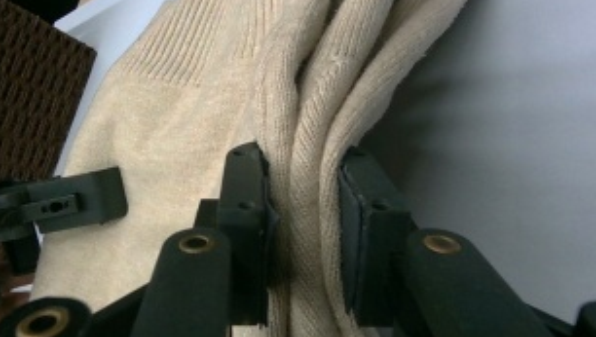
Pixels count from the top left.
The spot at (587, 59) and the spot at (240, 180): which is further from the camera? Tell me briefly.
Looks like the spot at (587, 59).
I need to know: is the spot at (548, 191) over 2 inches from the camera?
Yes
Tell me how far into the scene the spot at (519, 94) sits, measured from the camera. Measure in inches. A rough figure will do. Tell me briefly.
Its depth is about 6 inches.
